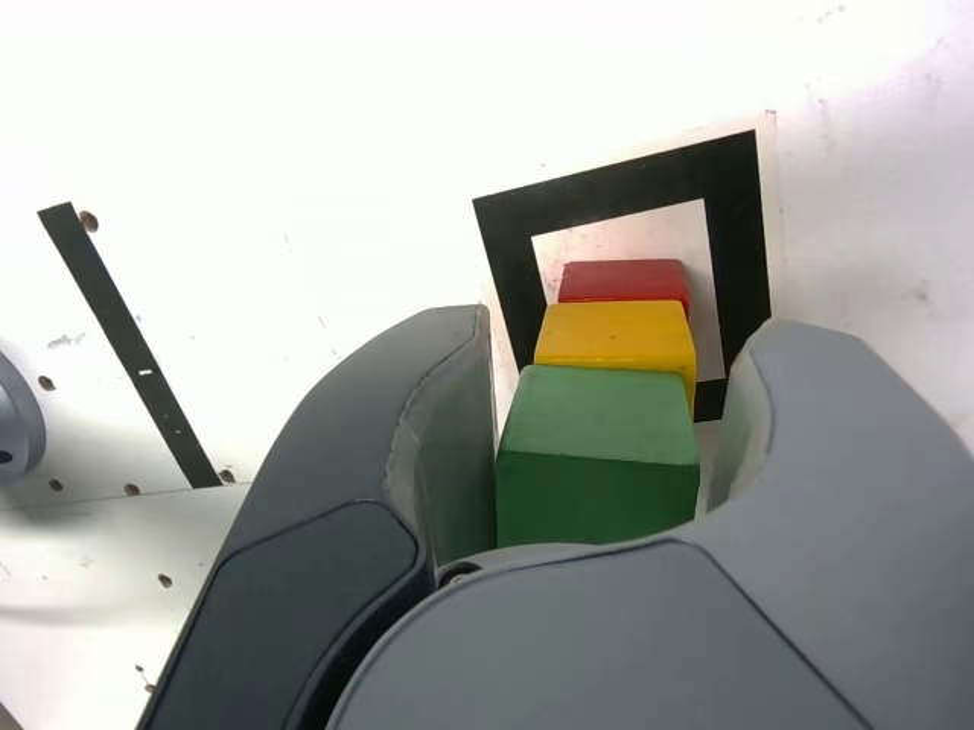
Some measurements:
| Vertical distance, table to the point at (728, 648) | 18.0 cm |
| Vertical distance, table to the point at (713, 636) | 17.9 cm |
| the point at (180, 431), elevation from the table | 0.0 cm |
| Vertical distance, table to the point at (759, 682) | 18.3 cm |
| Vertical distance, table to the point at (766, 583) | 17.3 cm |
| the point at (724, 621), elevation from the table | 17.7 cm |
